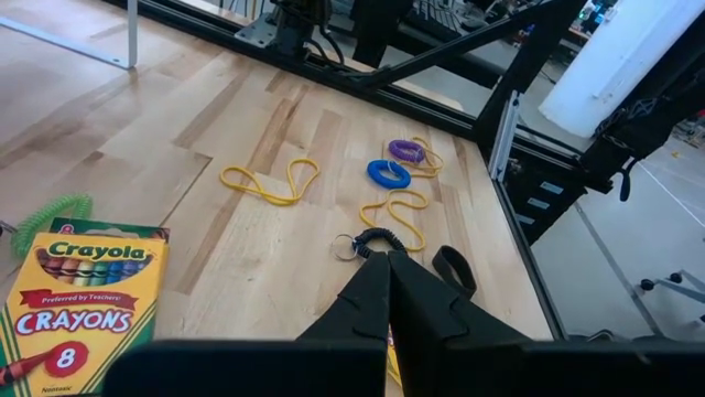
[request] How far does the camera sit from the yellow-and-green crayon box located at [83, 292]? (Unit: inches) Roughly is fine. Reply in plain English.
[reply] About 8in.
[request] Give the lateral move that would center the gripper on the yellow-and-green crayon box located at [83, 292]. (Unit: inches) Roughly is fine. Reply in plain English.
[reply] Maybe 7in to the left.
